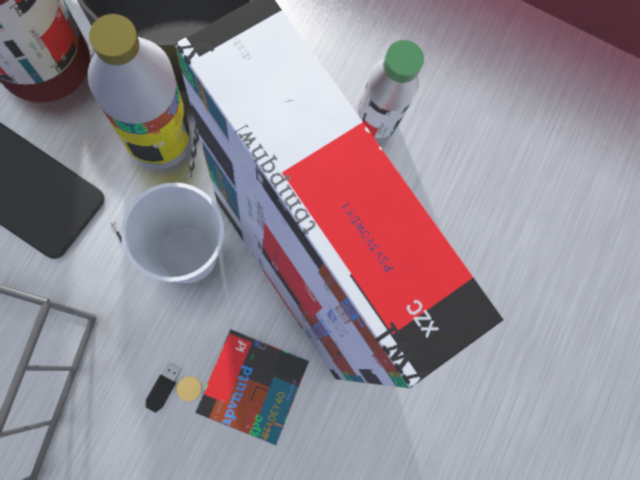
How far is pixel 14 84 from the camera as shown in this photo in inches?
22.32

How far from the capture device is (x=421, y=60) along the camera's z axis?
49.8 centimetres

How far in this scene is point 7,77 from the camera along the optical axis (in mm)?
554

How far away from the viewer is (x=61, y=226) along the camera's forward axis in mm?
573

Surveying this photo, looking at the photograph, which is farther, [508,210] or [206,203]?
[508,210]

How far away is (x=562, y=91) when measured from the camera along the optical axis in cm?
65.3

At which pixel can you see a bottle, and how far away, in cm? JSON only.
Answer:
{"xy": [391, 89], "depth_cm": 51.9}

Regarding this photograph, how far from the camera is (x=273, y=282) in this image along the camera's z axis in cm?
56.4

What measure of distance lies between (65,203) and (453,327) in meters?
0.413

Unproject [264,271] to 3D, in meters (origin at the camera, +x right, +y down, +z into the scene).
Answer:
(-0.050, 0.028, 0.579)

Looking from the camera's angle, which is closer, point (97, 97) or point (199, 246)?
point (97, 97)

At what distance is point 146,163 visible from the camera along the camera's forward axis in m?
0.586

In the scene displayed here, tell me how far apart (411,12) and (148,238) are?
351 millimetres

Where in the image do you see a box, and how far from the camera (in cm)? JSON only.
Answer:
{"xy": [252, 387], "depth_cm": 49.3}

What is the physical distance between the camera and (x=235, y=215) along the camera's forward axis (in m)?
0.519

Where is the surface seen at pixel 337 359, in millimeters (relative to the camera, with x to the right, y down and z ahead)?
(13, 88, 471)

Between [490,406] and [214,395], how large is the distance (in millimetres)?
256

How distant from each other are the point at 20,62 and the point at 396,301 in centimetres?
40.5

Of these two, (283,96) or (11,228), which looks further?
(11,228)
